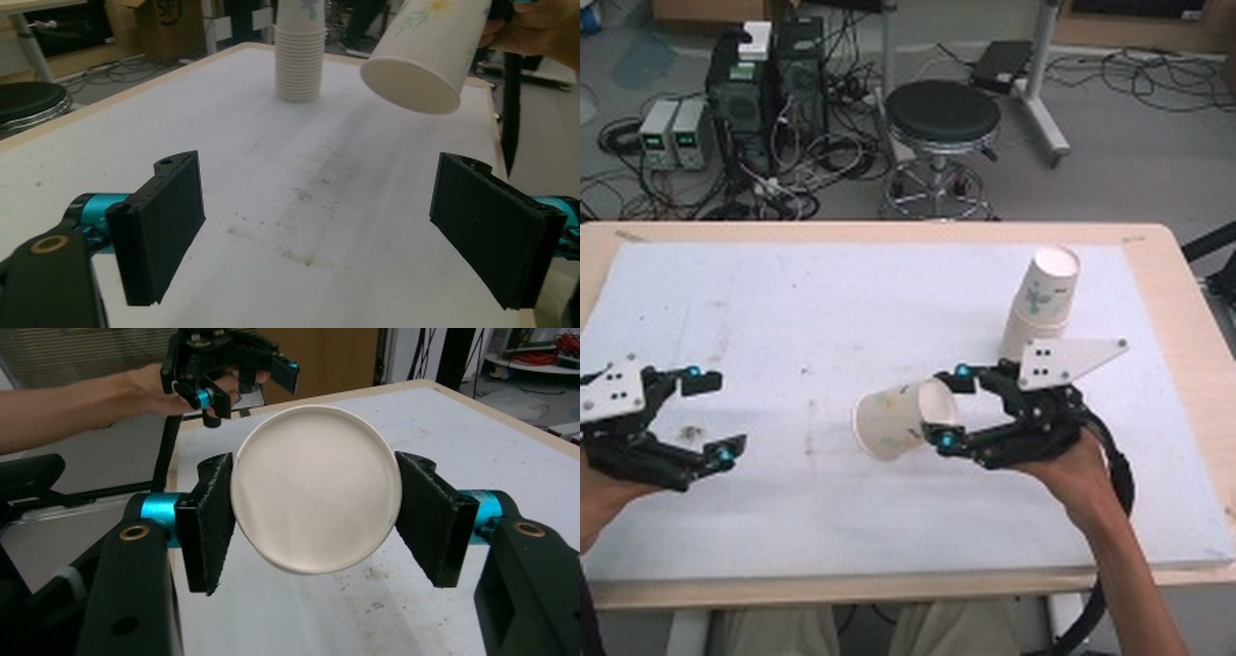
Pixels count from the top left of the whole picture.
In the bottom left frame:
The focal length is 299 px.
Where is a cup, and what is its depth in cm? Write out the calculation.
Pixel: (315, 488)
Edges: (230, 489), (401, 489)
Apparent size = 401 - 230 = 171 px
Real size ≈ 5.4 cm
Depth = focal length * real size / apparent size = 299 * 5.4 / 171 = 9.4 cm
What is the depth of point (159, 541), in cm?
6.5
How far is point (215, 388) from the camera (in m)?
0.260
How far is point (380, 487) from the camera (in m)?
0.095
